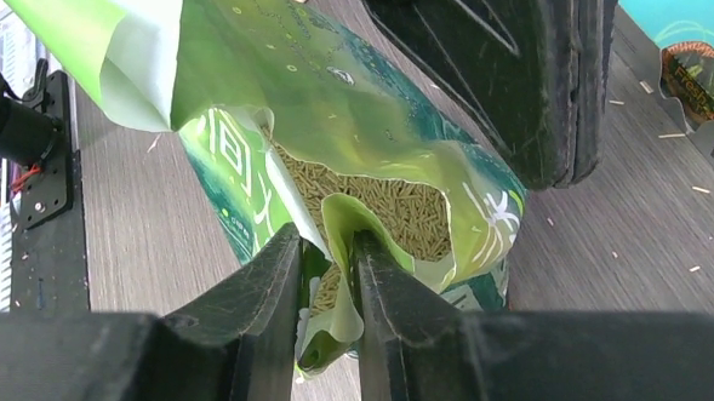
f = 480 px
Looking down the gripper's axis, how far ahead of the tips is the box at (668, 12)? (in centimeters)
Approx. 16.5 cm.
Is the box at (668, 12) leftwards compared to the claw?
nope
